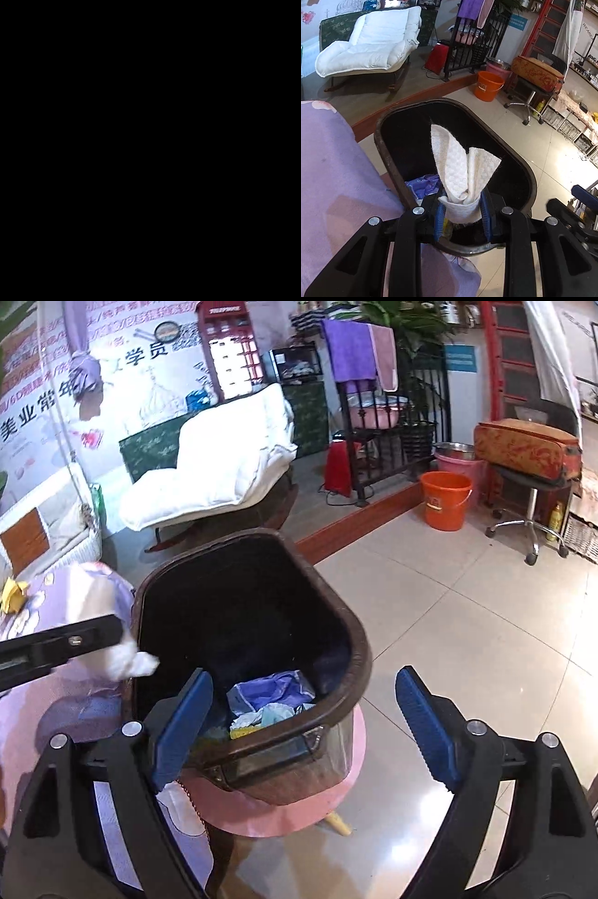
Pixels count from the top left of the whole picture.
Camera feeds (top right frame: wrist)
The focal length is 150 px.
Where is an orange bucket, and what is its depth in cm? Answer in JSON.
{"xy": [488, 85], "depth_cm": 140.5}
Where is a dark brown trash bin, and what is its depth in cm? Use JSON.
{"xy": [513, 156], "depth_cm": 26.9}
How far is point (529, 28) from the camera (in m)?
1.354
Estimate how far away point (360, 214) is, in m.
0.102
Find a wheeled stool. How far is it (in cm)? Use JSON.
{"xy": [533, 83], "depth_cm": 120.1}
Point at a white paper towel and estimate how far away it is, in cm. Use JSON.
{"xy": [462, 170], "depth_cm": 9.8}
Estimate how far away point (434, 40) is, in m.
2.195
